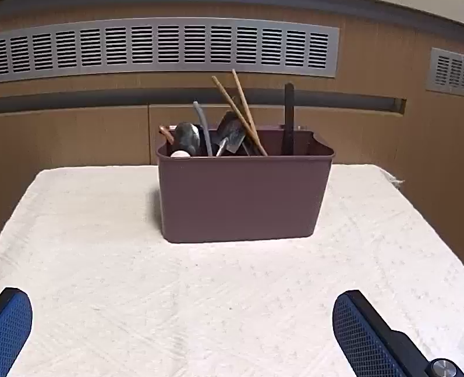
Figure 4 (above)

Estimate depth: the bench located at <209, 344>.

about 27.4 centimeters

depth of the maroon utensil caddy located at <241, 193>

about 36.8 centimeters

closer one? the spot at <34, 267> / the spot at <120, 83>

the spot at <34, 267>

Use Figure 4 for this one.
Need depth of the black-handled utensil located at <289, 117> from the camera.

about 42.0 centimeters

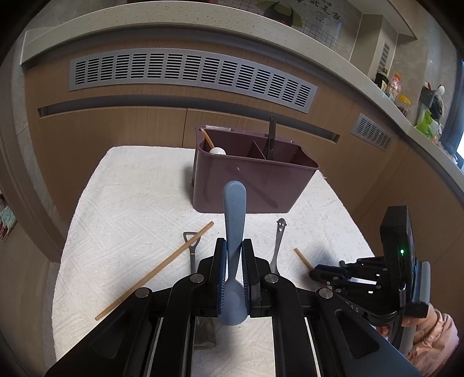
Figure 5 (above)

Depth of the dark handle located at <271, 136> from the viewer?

about 28.4 centimeters

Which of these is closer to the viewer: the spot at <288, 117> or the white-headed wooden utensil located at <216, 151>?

the white-headed wooden utensil located at <216, 151>

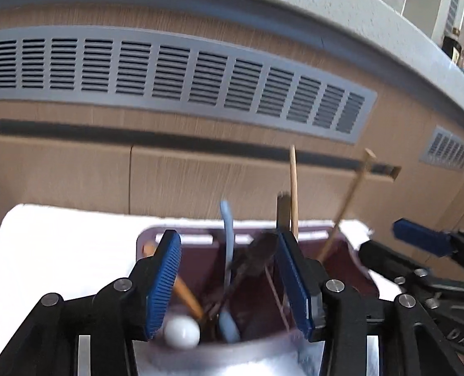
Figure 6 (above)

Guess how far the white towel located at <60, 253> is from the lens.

about 23.4 centimeters

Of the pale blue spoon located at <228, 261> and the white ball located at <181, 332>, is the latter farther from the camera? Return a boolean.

false

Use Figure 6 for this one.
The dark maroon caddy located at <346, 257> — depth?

about 21.9 centimeters

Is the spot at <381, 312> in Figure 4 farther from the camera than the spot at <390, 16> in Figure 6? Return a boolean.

true

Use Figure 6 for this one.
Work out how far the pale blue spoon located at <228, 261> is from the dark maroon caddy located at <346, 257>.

about 11.9 centimeters

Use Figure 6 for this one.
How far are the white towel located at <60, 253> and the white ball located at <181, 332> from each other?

about 19.7 centimeters

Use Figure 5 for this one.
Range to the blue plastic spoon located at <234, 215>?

about 10.1 centimeters

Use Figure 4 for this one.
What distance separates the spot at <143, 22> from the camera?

about 45.4 centimeters

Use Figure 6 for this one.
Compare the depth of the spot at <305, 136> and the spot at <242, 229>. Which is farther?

the spot at <305, 136>

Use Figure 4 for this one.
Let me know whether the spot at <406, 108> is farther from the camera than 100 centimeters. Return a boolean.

false

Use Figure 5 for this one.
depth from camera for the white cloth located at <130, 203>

about 24.2 centimeters

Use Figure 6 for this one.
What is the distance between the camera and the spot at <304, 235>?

about 21.8 centimeters

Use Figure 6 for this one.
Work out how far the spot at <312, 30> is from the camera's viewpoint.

about 21.9 centimeters

